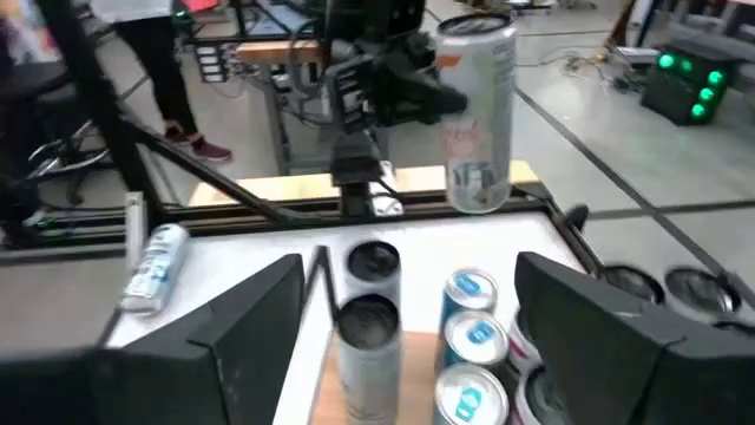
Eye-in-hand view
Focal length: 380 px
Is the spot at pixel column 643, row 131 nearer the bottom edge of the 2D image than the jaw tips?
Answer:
No
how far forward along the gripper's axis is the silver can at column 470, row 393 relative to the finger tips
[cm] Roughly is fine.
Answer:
Approximately 13 cm
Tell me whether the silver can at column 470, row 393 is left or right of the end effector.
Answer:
Right
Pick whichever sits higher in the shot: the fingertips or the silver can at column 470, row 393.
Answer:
The fingertips
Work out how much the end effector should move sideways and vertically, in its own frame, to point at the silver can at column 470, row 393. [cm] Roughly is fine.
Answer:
Right: 6 cm and down: 17 cm
